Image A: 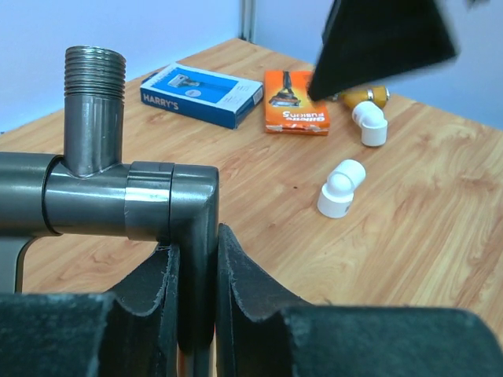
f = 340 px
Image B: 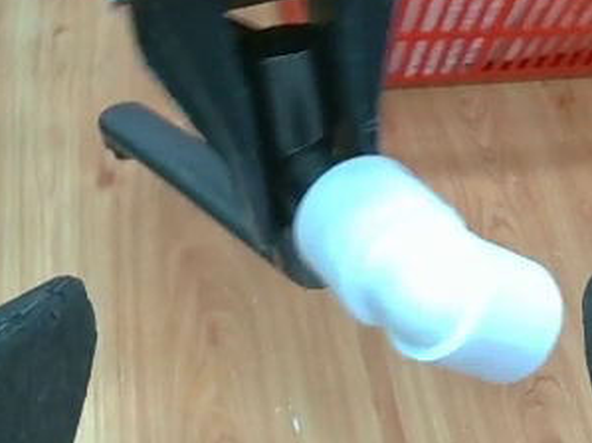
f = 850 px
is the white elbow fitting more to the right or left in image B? Right.
